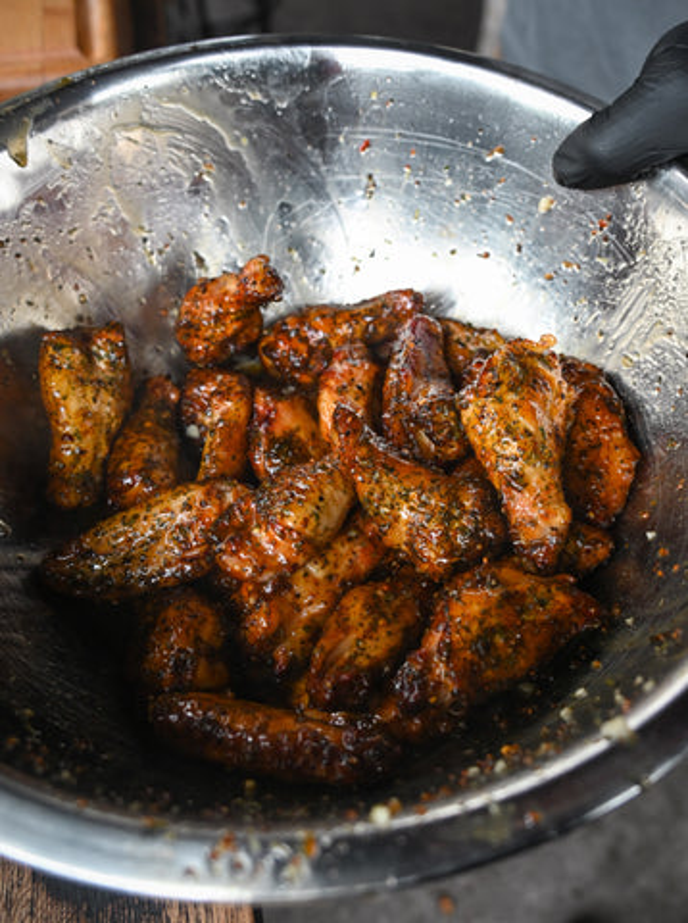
What length does the wing drumette at (x=523, y=443) have? Roughly 88 mm
Tell me the width of the pile of chicken wings at (x=333, y=516) in the real world. Roughly 218 mm
The wing drumette at (x=523, y=443) — how wide is it in reality? Roughly 36 mm
